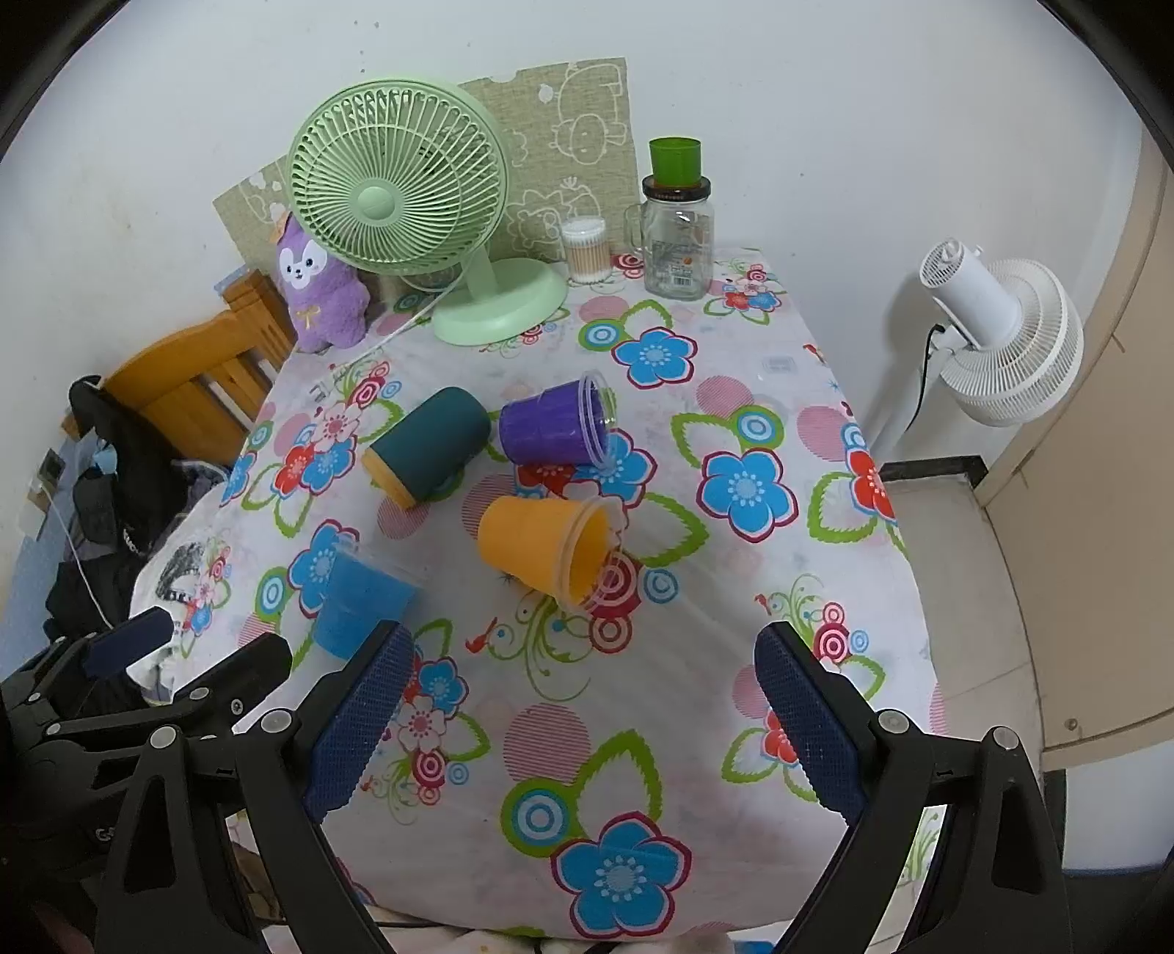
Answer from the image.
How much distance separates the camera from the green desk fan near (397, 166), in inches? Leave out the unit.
10.6
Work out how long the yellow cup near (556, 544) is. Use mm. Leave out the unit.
89
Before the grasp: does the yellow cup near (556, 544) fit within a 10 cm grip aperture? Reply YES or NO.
YES
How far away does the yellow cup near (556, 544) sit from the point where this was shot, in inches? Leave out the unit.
10.5
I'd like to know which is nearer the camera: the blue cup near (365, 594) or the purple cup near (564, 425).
blue cup
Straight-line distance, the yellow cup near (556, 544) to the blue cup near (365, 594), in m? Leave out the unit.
0.142
